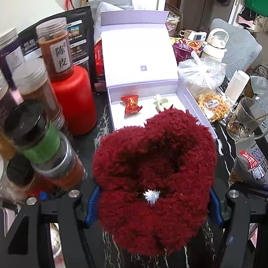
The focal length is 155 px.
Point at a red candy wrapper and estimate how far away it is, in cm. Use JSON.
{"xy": [131, 103], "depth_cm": 40.9}
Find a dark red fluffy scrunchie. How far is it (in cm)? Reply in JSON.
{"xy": [155, 178], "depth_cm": 8.4}
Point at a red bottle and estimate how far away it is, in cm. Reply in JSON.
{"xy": [75, 100], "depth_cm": 28.5}
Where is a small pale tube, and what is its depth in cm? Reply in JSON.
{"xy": [161, 101], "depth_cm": 43.3}
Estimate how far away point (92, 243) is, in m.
0.215
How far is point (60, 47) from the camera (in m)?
0.215
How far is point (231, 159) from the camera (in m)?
0.368
